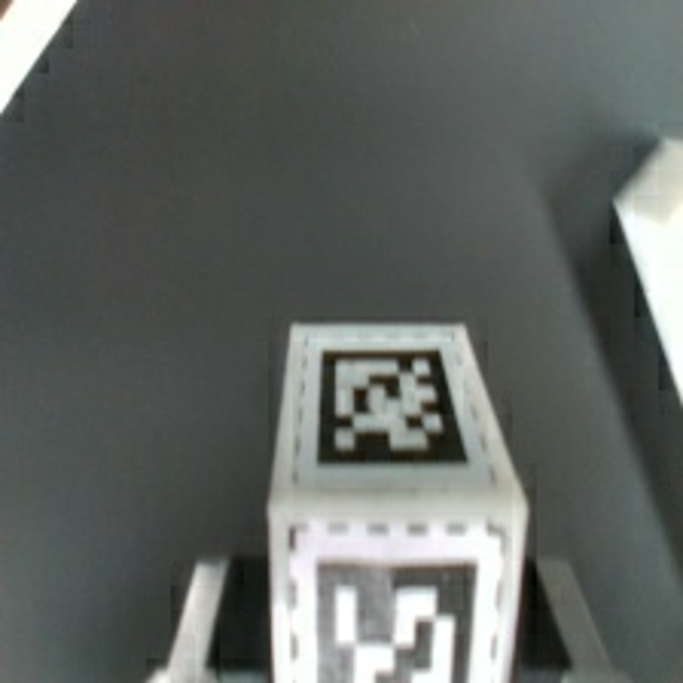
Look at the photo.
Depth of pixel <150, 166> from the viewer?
roughly 162 mm
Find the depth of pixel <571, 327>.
roughly 178 mm
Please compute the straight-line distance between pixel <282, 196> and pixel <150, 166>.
roughly 44 mm
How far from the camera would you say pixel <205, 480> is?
roughly 182 mm
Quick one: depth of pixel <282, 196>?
roughly 166 mm
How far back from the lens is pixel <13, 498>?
roughly 180 mm
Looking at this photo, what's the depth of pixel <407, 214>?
roughly 169 mm
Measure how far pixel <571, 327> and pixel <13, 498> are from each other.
roughly 210 mm
